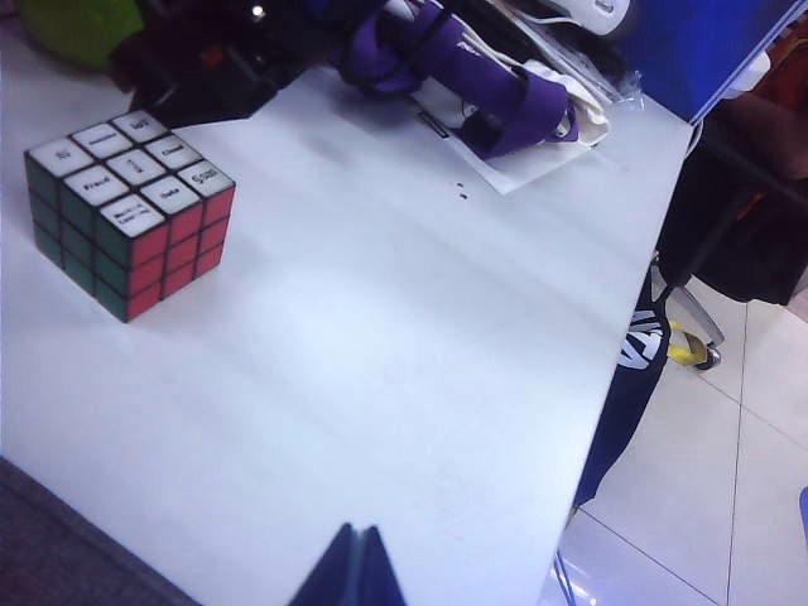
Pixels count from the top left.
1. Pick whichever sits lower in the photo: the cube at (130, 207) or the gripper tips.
the gripper tips
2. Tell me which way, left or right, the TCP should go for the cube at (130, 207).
left
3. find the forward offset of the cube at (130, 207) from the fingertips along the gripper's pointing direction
0.145 m
